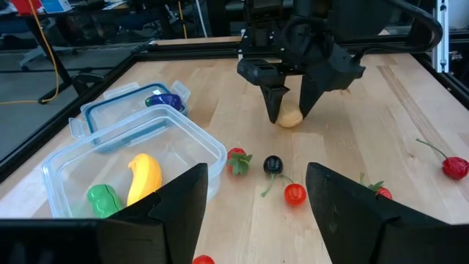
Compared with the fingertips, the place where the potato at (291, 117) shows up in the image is higher.
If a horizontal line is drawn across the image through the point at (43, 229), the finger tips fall above it.
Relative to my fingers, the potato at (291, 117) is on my right.
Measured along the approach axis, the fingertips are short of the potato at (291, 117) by 25 cm.
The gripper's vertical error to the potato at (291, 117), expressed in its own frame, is 4 cm down.
